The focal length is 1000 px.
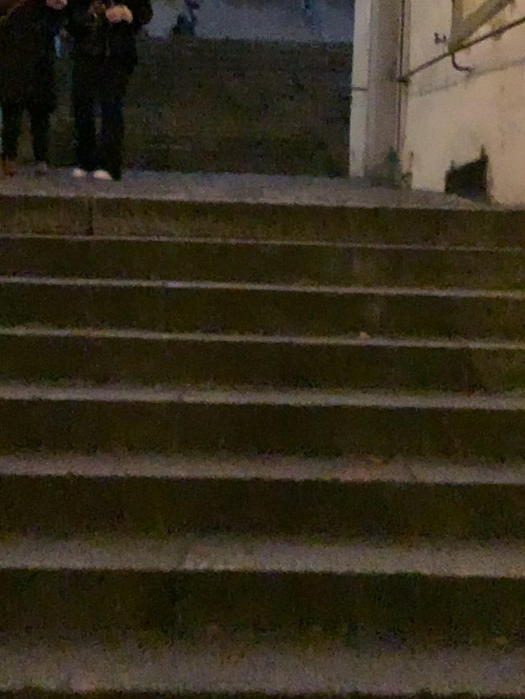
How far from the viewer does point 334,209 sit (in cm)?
420

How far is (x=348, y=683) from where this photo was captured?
216cm

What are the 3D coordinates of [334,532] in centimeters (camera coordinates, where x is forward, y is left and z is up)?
(262, -19, -48)

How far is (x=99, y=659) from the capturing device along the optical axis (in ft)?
7.32

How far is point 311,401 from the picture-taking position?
3.15m

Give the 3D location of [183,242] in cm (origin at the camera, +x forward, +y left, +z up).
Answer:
(396, 31, 42)

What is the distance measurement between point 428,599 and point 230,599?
0.48 metres

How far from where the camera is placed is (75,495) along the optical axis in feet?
9.02

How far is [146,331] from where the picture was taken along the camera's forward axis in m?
3.43

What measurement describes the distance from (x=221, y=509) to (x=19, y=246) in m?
1.67

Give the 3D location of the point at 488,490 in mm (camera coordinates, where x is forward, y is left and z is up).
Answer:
(2788, -632, -395)

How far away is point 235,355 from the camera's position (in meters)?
3.35

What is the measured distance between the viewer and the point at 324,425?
3.07m

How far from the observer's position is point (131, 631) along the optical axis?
92.1 inches
